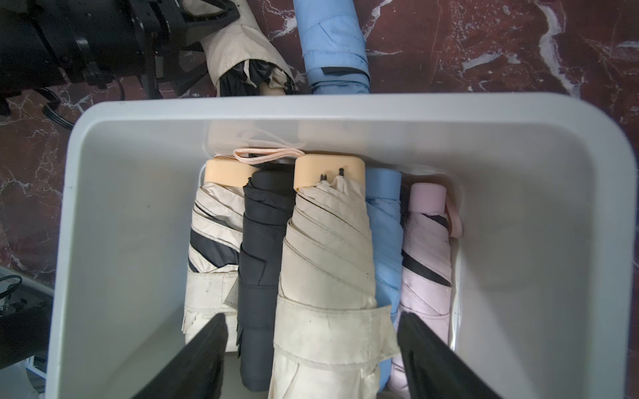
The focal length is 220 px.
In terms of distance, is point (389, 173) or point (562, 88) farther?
point (562, 88)

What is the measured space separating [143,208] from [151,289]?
71 mm

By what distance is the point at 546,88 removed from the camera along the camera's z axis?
0.210m

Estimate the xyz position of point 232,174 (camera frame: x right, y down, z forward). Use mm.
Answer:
(-75, -19, 206)

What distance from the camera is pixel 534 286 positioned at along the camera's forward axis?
10.9cm

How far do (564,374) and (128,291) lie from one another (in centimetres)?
27.2

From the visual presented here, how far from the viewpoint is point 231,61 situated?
0.714ft

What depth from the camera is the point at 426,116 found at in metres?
0.100

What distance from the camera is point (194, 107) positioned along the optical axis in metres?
0.126

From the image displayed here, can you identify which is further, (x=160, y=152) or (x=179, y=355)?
(x=160, y=152)

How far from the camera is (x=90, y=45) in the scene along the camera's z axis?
0.171m

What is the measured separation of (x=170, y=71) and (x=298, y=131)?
0.174 m

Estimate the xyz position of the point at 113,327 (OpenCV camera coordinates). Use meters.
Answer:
(-0.157, 0.095, 0.175)

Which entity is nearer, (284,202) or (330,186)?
(330,186)

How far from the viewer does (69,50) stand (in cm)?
16.6

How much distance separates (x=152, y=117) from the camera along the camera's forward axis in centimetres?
13.4

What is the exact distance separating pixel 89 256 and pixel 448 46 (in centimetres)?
35.7

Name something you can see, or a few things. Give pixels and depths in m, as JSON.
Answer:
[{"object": "strap", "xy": [329, 331], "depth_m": 0.130}, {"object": "black panel", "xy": [213, 245], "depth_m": 0.192}]
